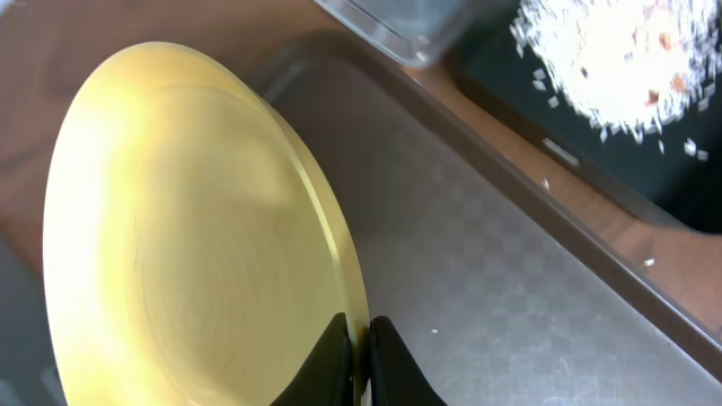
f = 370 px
Question: Range to the yellow plate at x=193, y=248? Round it.
Answer: around 15 centimeters

Question: Okay, the surface at x=117, y=299 versus the surface at x=681, y=215: which one's closer to the camera?
Answer: the surface at x=117, y=299

Question: depth of the brown serving tray at x=495, y=294
Round it.
Answer: around 23 centimeters

Question: please estimate depth for the surface at x=194, y=213
Round it.
Answer: around 15 centimeters

Question: Which would the camera see as farther away: the surface at x=686, y=178 or the surface at x=211, y=97?
Answer: the surface at x=686, y=178

